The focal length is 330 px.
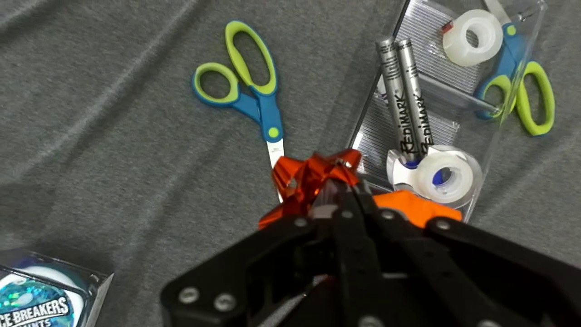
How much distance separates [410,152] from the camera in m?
0.305

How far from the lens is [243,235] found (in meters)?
0.337

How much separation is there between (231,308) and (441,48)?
1.185ft

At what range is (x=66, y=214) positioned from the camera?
1.036 feet

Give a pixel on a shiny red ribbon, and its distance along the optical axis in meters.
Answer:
(313, 175), 0.169 meters

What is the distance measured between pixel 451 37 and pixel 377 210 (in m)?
0.296

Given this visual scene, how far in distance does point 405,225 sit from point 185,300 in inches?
3.09

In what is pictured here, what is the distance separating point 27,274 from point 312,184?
10.14 inches

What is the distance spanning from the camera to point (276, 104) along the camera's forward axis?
1.089 ft

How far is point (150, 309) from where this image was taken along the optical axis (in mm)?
78

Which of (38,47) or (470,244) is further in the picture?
(38,47)

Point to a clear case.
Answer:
(447, 130)

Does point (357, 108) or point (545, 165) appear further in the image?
point (545, 165)

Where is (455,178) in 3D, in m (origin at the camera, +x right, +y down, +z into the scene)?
(0.152, 0.012, 0.307)

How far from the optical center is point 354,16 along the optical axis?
1.141 feet

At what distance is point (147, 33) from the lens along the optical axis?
0.323 metres

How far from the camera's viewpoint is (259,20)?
13.21 inches

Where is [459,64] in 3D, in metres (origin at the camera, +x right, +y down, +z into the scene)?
(0.180, -0.108, 0.356)

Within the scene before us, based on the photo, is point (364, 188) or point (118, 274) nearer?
point (364, 188)
